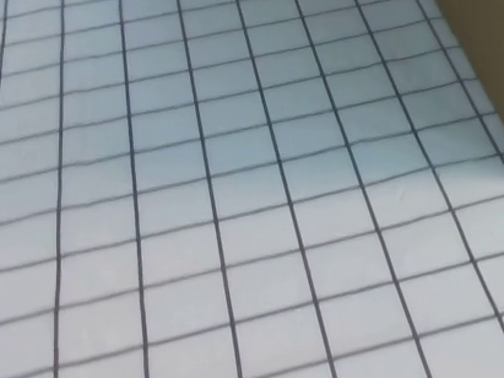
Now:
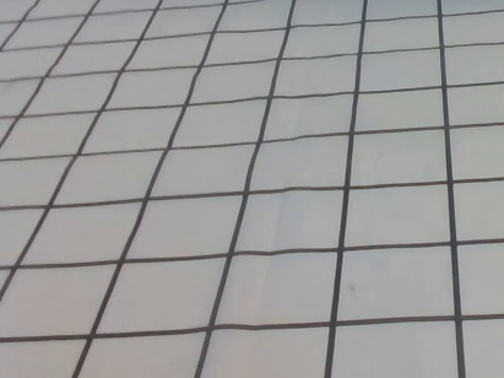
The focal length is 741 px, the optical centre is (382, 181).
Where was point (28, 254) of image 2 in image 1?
out of view
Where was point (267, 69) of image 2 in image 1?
[45, 326]
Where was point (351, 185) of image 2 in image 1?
out of view
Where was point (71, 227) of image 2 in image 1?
out of view
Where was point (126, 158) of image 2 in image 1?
out of view
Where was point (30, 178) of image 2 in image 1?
out of view
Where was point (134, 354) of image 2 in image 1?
out of view
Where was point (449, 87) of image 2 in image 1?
[237, 325]
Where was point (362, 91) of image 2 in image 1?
[151, 345]
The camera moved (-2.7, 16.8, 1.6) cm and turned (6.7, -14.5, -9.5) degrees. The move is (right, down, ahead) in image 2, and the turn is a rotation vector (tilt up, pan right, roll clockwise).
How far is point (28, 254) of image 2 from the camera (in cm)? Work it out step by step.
Match in image 1: out of view, so can't triangulate
Depth ≈ 32.4 cm
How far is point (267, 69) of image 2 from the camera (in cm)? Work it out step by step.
Match in image 1: (45, 326)
Lens distortion: small
Corrected for the turn = (45, 326) rotated by (-6.7, 14.5, 9.5) degrees = (221, 363)
Shift in y = 363 − 69 = 294 px
Pixels from centre = 363 − 181 = 182 px
Depth = (focal length × move down − pixels from centre × move ahead) / shift = (741 × 16.8 − 182 × 1.6) / 294 = (12448.8 − 291.2) / 294 = 12157.6 / 294 = 41.4 cm
